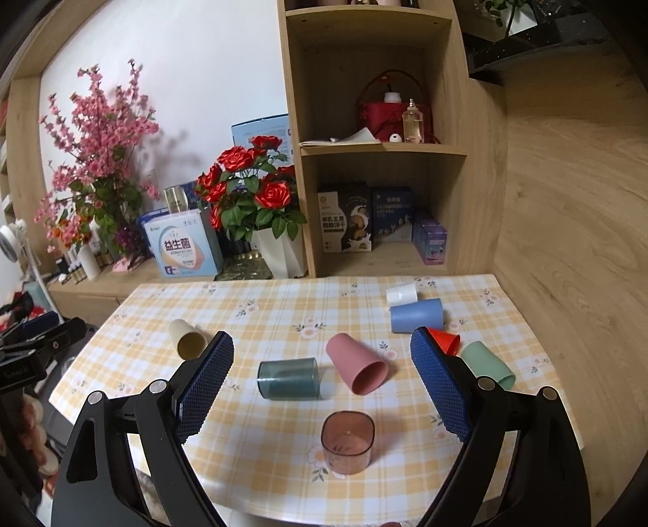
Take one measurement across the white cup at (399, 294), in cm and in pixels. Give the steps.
Actual size ≈ 6.9 cm
Edge pixels: (386, 297), (417, 292)
Size in pixels = sqrt((417 - 386)^2 + (297 - 292)^2) = 31 px
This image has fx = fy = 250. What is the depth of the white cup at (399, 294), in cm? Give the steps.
Distance = focal length * actual size / size in pixels = 250 * 6.9 / 31 = 55.6 cm
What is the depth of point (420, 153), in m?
0.802
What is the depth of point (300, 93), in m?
0.537
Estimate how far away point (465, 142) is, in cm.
48.8
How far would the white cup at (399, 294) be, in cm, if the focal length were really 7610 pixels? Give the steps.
Distance = focal length * actual size / size in pixels = 7610 * 6.9 / 31 = 1693.8 cm
